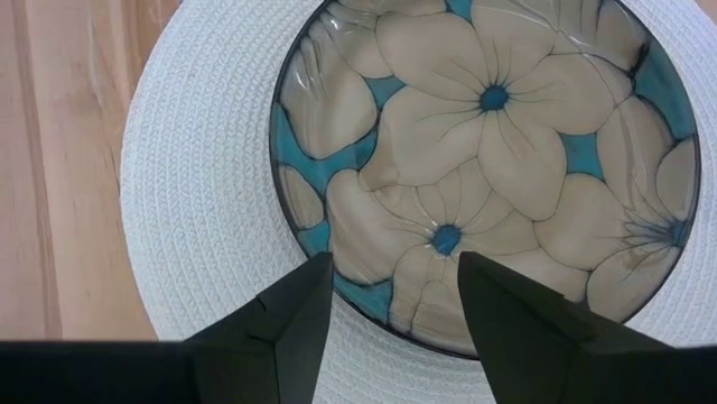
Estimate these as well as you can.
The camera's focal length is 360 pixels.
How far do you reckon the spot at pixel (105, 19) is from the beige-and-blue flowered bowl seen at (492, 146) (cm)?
23.0
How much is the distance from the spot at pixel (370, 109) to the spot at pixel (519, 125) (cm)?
8.1
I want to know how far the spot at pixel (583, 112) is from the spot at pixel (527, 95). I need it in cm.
3.1
